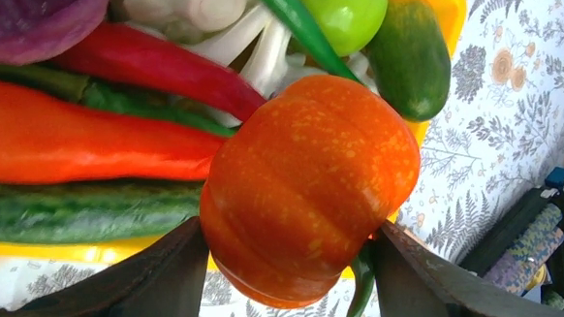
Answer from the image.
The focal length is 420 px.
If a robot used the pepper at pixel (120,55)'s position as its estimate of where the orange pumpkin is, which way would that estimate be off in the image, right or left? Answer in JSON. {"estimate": "left"}
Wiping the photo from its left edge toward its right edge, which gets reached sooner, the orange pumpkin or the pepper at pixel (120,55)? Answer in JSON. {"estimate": "the pepper"}
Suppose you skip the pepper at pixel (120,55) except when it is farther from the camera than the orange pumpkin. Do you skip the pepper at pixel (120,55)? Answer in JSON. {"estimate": "no"}
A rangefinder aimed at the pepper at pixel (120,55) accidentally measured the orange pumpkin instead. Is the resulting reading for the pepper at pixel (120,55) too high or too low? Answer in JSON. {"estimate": "too low"}
